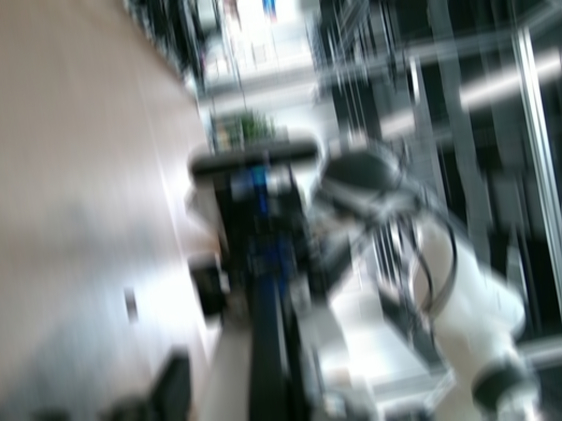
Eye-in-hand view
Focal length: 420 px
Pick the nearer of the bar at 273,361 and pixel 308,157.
That's the bar at 273,361.
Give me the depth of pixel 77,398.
Roughly 30.2 cm from the viewpoint.
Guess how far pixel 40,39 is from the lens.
Depth: 37.6 cm.
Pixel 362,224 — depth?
50.6 cm or so.
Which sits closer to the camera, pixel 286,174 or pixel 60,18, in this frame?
Pixel 286,174, I think.
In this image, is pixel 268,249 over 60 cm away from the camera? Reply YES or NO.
NO.
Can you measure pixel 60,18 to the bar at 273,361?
It's about 44.6 cm.
